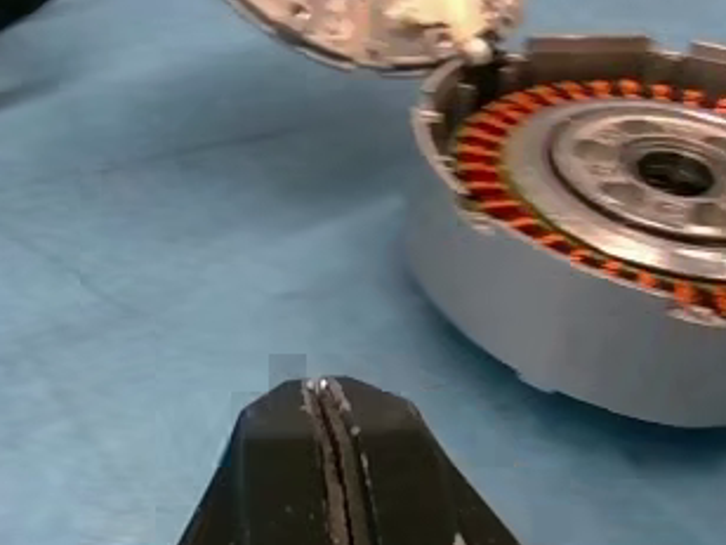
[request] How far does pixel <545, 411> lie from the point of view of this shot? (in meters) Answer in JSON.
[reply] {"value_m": 0.163}
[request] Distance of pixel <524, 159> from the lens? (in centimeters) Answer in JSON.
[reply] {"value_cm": 16.9}
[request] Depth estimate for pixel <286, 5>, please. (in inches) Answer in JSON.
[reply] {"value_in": 6.9}
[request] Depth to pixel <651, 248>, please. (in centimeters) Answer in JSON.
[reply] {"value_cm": 15.3}
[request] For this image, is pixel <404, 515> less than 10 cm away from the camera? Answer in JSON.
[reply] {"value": true}
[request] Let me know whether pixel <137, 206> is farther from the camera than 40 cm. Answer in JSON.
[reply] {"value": false}
